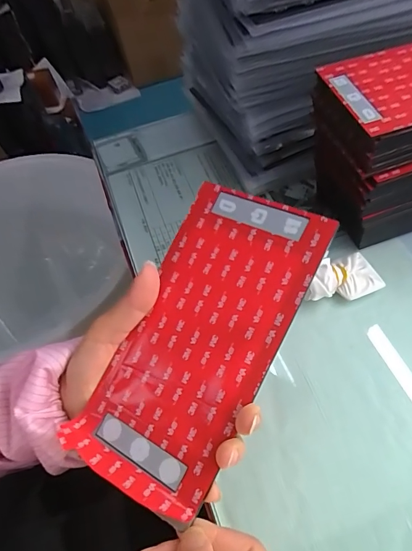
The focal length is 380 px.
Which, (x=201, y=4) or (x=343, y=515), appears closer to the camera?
(x=343, y=515)

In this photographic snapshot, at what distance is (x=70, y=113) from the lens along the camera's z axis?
5.654 ft

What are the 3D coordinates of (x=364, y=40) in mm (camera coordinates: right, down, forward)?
(151, -214, 370)

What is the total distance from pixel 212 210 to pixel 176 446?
0.152m

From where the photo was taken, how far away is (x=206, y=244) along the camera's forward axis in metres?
0.254

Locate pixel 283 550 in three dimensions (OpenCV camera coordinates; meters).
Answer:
(0.054, 0.195, 0.235)

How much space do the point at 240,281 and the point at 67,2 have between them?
2.338 meters

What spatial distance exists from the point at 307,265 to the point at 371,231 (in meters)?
0.177

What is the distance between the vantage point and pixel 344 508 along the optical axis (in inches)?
9.64

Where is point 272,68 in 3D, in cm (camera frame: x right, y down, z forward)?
(6.4, -18.3, 36.7)

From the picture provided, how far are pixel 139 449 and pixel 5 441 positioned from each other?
119mm

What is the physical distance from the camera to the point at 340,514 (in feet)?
0.797

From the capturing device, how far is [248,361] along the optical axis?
0.213 meters

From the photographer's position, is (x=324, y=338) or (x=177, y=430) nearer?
(x=177, y=430)

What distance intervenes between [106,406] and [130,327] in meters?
0.053

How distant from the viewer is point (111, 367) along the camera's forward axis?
25.2cm

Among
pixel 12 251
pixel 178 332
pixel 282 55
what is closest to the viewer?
pixel 178 332

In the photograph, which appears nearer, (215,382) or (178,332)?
(215,382)

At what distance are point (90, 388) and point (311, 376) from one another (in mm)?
178

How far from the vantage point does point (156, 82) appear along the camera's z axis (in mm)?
2083

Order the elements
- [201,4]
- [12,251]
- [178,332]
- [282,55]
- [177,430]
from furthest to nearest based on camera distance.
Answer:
[12,251], [201,4], [282,55], [178,332], [177,430]

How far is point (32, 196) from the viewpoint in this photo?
93.4cm

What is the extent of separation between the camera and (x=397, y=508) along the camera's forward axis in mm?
239
